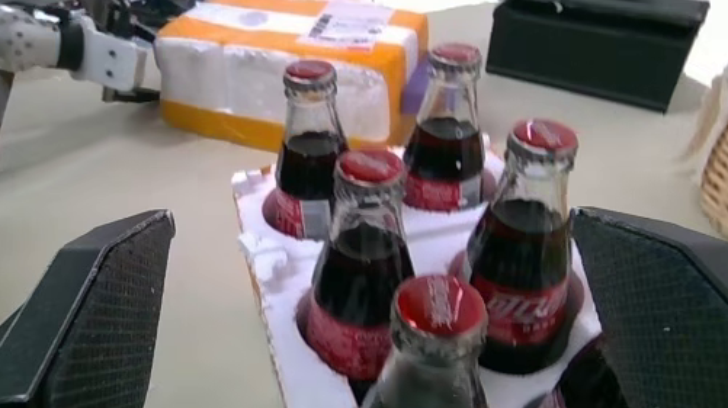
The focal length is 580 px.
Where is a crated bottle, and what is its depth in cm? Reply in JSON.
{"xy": [443, 157], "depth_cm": 33.3}
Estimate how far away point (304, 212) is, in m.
0.33
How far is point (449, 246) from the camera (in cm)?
31.8
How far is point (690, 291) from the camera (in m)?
0.07
